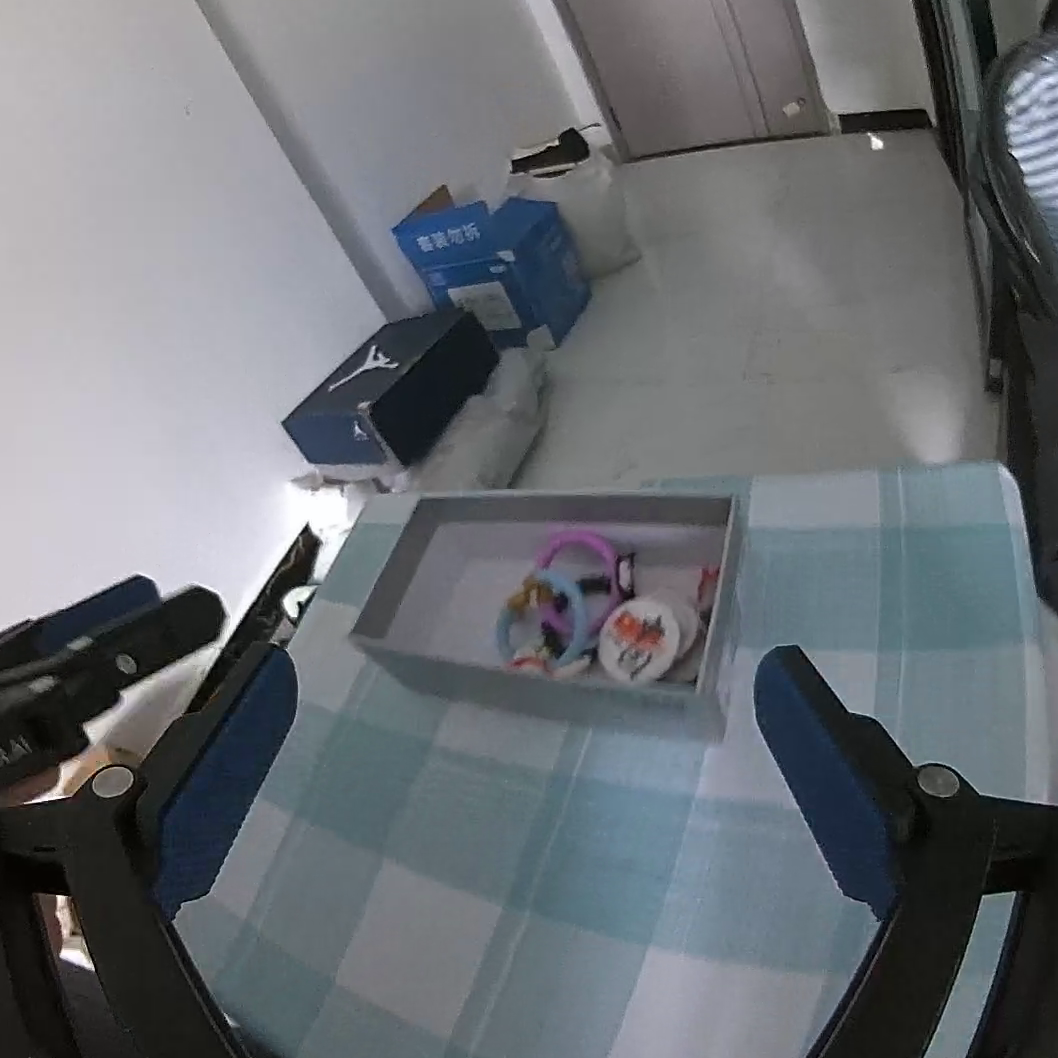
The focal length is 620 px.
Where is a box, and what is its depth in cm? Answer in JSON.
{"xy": [509, 265], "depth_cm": 122.6}
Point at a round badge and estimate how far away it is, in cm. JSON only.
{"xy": [642, 640], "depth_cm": 28.0}
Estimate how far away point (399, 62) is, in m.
1.287
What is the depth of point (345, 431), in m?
0.994
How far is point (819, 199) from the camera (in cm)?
142.1
